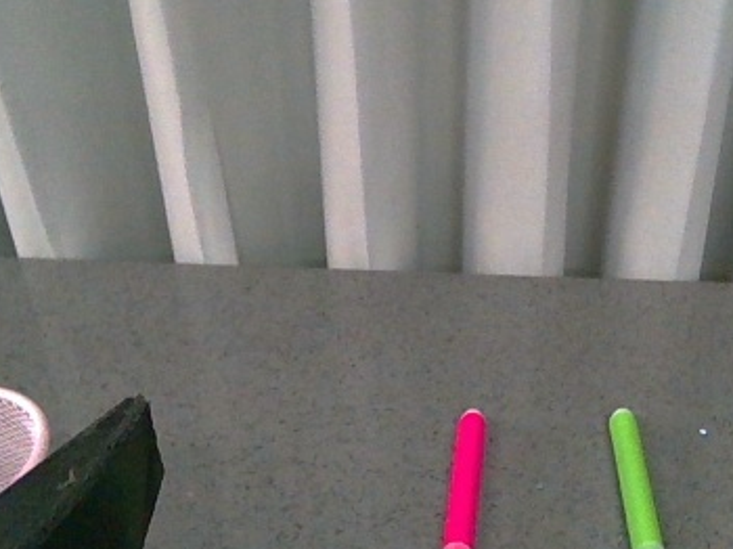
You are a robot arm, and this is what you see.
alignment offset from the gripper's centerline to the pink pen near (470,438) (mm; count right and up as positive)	21, -263
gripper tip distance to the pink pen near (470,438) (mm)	380
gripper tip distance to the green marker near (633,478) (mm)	373
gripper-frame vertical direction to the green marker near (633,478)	down
